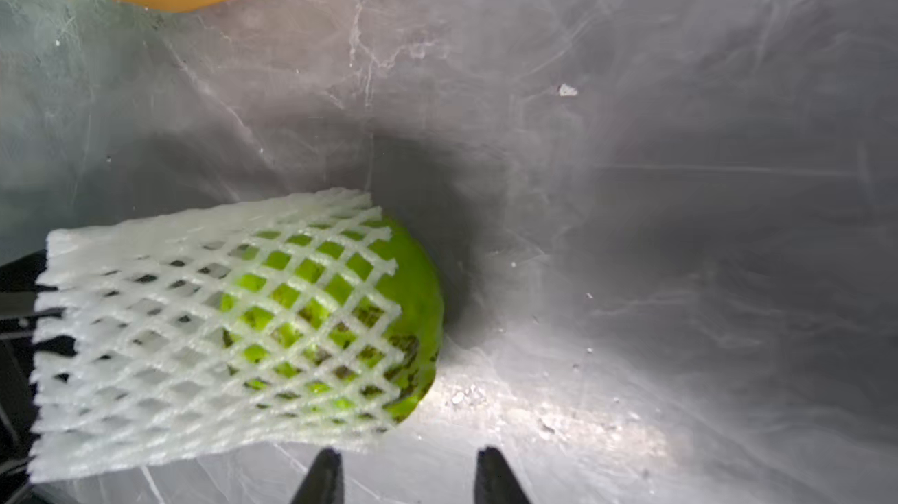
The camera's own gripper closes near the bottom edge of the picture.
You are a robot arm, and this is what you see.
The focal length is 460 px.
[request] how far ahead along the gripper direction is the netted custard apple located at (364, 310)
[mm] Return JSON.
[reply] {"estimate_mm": 46}
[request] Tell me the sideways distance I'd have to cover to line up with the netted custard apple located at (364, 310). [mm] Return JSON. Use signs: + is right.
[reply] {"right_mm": -9}
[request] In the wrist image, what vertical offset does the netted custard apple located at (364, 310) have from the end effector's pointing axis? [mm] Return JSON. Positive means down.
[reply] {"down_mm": -3}
